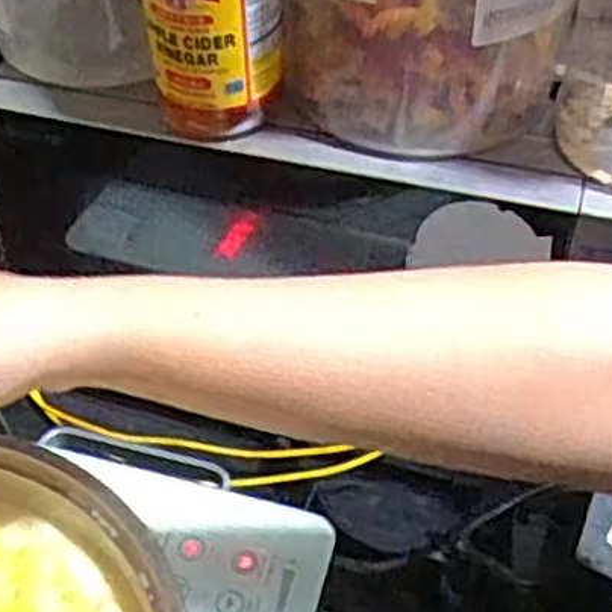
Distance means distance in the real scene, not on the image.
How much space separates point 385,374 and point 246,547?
0.804 ft

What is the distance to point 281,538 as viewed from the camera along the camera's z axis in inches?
22.59

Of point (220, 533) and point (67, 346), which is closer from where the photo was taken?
point (67, 346)

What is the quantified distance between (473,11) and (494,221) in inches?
4.15

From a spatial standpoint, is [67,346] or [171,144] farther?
[171,144]

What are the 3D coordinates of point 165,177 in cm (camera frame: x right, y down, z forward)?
(-8.1, -7.4, 55.8)

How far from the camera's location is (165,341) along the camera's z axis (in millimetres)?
355

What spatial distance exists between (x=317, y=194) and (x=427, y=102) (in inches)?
3.06

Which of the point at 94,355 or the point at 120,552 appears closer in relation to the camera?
the point at 94,355

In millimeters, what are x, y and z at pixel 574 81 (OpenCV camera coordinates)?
(148, -125, 554)

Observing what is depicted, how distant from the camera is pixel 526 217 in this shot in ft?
1.64

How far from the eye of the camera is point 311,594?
55.6cm

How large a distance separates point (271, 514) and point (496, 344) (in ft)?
0.86

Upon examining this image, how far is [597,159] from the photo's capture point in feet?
1.67

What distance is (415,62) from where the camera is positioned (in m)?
0.48

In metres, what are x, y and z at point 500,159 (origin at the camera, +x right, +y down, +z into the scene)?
(0.100, -0.076, 0.514)

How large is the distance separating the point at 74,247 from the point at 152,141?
24.1 cm

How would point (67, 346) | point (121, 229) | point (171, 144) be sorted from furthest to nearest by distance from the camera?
1. point (121, 229)
2. point (171, 144)
3. point (67, 346)

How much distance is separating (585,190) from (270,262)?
306 mm

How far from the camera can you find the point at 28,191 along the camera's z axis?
62.9 cm

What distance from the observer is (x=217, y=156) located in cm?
53.5

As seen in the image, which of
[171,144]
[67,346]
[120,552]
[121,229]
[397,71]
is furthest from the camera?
[121,229]

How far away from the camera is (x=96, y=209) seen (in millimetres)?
732
